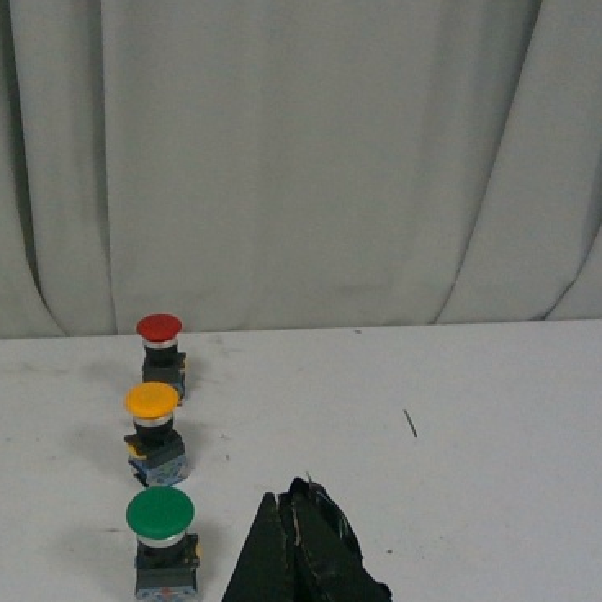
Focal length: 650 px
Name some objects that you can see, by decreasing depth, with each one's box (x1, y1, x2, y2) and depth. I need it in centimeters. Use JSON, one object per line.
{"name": "red push button", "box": [136, 314, 182, 344], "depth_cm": 54.7}
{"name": "yellow push button", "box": [124, 381, 180, 420], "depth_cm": 45.5}
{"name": "green push button", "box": [126, 487, 195, 540], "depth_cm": 36.2}

